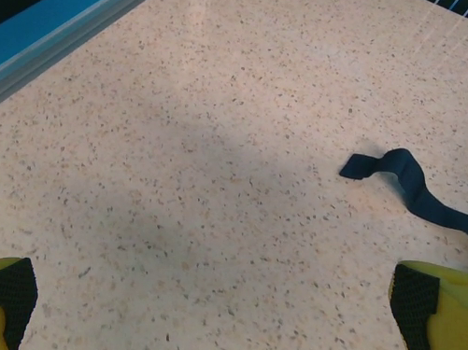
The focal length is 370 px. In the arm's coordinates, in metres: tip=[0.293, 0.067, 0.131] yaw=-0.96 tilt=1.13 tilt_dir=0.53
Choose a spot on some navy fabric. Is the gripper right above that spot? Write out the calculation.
Navy fabric: pixel (398, 161)
Spot straight below the gripper: (169, 348)
Error right in the image ≈ 0.145 m
Error up in the image ≈ 0.113 m
Image right, in the arm's axes = (cos(yaw), sin(yaw)) = (cos(-0.96), sin(-0.96)) = (0.574, -0.819)
Image up, in the arm's axes = (-sin(yaw), cos(yaw)) = (0.819, 0.574)
Move = error right × image right + error up × image up = 0.145 × (0.574, -0.819) + 0.113 × (0.819, 0.574) = (0.176, -0.054) m
New position = tip + move = (0.293, 0.067) + (0.176, -0.054) = (0.469, 0.013) m
Length of the move = √(0.176² + (-0.054)²) = 0.184 m
Lined up (within 0.02 m)? 0.184 ≥ 0.02, so no
